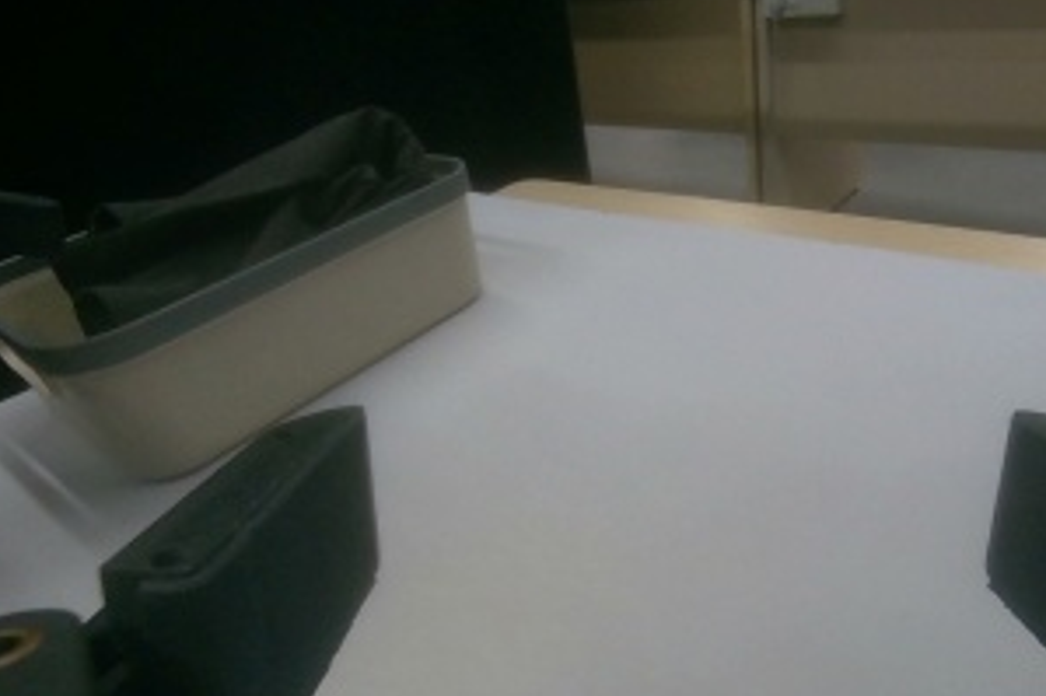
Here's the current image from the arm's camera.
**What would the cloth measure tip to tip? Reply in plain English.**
around 8.0 inches

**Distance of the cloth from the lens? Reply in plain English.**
Depth: 15.9 inches.

